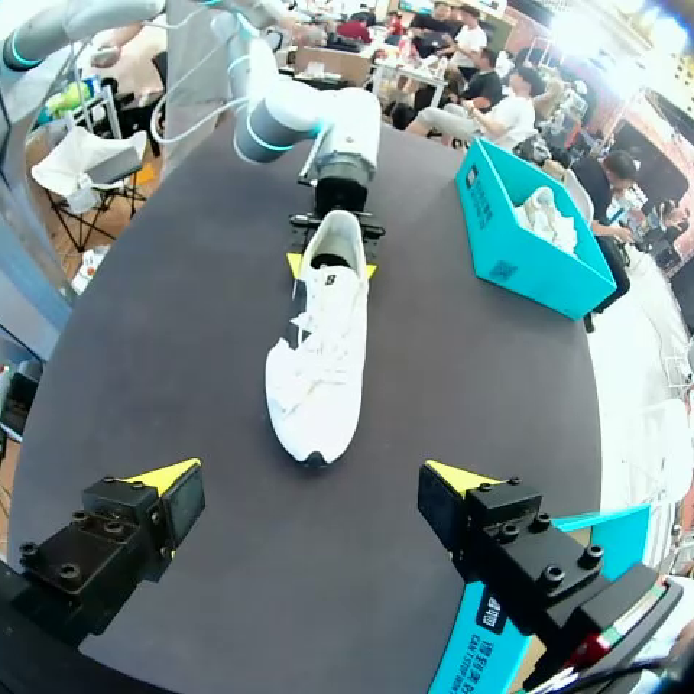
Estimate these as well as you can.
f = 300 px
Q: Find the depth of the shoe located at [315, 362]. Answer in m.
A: 0.298 metres
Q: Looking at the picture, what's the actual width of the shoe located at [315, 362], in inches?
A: 3.3 inches
